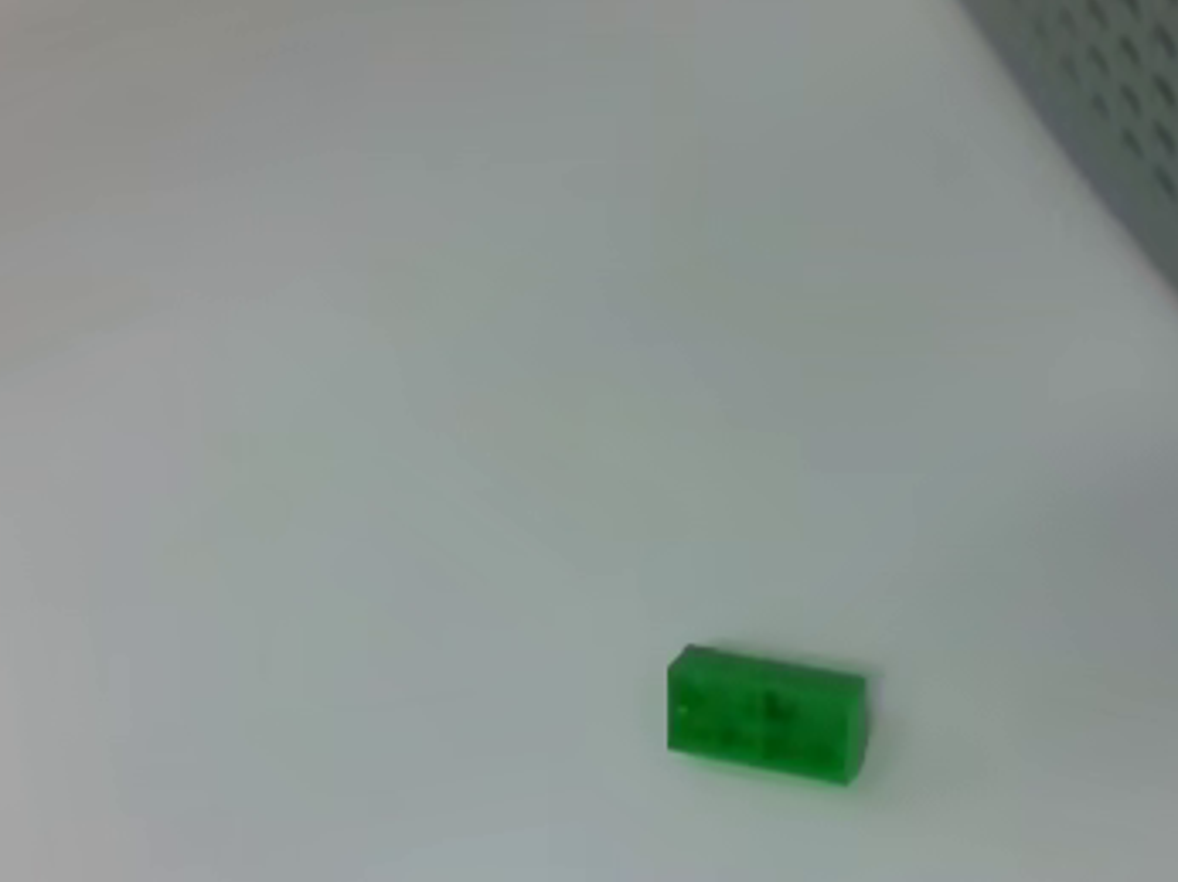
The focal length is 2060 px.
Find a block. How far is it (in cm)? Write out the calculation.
Location: (764, 716)
Edge pixels: (670, 698), (868, 731)
Size in the image = √((868 − 670)² + (731 − 698)²) = 201 px
Physical size ≈ 3.3 cm
Depth = focal length × physical size ÷ size in the image = 2060 × 3.3 ÷ 201 = 33.8 cm
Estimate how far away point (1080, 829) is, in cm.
32.1
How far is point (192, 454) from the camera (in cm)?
40.7
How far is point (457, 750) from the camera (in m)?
0.357
